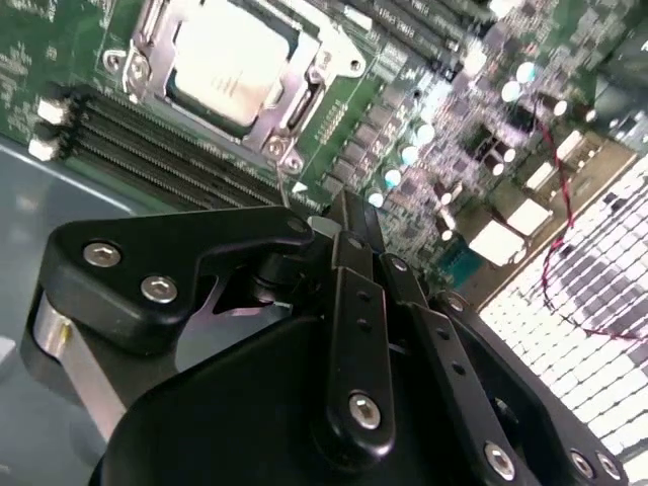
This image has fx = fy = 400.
Input: Estimate depth: the motherboard located at (446, 133). A rough figure will do. Write numbers in words.
Output: one hundred ninety-eight millimetres
Input: Estimate depth: the point at (537, 221). A rough figure will do. Write numbers in words.
Output: one hundred ninety-one millimetres
Input: Estimate depth: the point at (486, 201). A rough figure will do. Write numbers in words.
Output: two hundred fourteen millimetres
Input: Estimate depth: the chip located at (228, 56). A rough figure will do. Write numbers in words.
Output: one hundred seventy-four millimetres
Input: Estimate depth: the point at (540, 197). A rough figure will do. Write numbers in words.
Output: one hundred ninety-four millimetres
Input: Estimate depth: the point at (498, 170). A rough figure will do. Write numbers in words.
Output: one hundred ninety-six millimetres
Input: Which has the larger depth value, the point at (66, 71) or the point at (513, 469)?
Output: the point at (66, 71)
